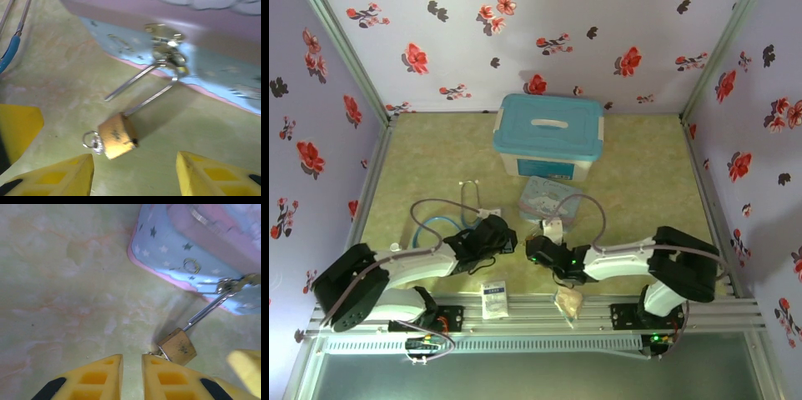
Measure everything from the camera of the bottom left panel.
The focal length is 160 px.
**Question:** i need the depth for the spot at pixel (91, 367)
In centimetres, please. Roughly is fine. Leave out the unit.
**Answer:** 7

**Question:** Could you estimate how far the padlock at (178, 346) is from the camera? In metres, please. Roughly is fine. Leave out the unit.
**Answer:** 0.14

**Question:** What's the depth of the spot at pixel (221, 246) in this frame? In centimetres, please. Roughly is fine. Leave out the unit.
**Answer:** 9

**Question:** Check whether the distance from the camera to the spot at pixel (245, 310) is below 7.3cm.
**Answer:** No.

